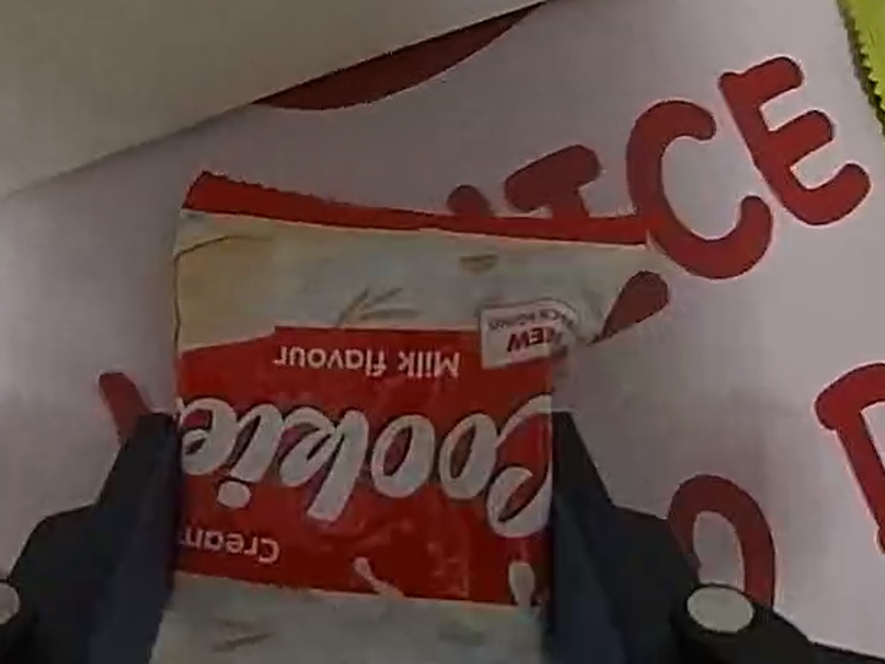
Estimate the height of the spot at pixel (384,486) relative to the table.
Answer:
1.1 inches.
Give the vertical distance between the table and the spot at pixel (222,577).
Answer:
1.0 inches.
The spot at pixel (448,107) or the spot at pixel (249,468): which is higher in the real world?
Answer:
The spot at pixel (249,468).
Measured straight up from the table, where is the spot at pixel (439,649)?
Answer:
1.2 inches.
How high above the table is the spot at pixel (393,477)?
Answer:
1.1 inches.
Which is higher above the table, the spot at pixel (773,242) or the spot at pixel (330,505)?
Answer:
The spot at pixel (330,505).
